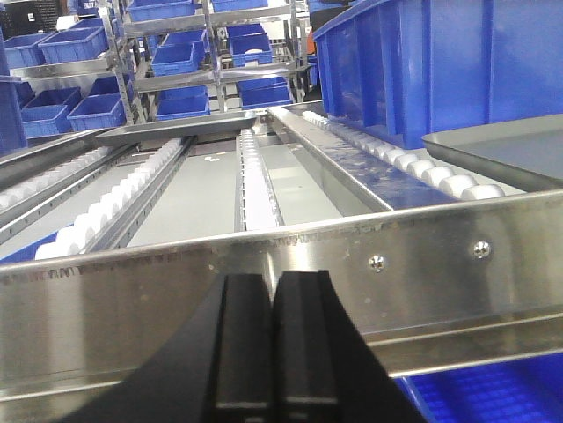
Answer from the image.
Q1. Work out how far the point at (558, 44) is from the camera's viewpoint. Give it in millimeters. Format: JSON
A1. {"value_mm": 459}

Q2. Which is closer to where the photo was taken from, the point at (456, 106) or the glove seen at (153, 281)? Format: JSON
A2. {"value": null}

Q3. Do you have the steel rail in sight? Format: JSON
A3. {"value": true}

